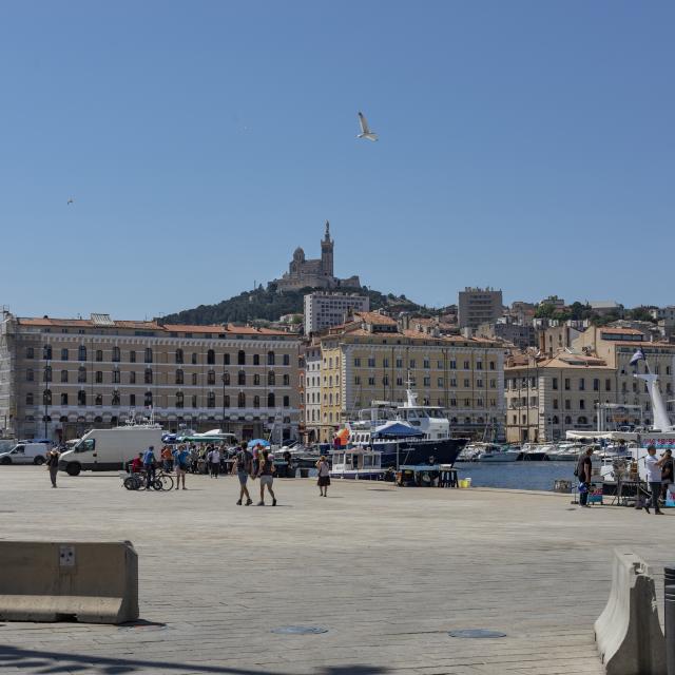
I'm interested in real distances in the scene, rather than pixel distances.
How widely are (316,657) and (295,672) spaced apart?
1.84ft

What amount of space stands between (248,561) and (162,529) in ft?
18.7

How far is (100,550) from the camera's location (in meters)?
10.6

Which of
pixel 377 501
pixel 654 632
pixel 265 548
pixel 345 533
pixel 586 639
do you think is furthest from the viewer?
pixel 377 501

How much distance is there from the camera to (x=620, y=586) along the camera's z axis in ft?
29.5

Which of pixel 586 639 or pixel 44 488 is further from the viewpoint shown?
pixel 44 488

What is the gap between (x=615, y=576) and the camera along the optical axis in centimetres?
952

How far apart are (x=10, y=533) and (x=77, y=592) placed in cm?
987

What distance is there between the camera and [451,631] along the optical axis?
405 inches

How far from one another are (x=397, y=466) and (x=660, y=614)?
173ft

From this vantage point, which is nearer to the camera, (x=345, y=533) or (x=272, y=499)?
(x=345, y=533)

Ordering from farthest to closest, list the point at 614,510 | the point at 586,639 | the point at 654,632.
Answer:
the point at 614,510
the point at 586,639
the point at 654,632

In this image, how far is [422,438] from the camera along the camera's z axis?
7288cm

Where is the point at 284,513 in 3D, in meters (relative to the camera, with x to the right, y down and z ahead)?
(-1.26, 4.15, 26.89)

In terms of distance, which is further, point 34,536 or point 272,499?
point 272,499

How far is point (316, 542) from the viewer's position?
18.7m

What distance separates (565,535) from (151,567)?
28.2 ft

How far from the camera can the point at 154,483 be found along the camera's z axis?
129 feet

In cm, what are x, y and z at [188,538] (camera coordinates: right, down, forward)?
(-253, 340, 1928)

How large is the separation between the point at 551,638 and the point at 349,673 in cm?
227

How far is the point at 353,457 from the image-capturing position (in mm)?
65625

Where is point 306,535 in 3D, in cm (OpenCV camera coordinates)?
(-55, 351, 2022)

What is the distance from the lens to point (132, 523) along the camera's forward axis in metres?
22.6
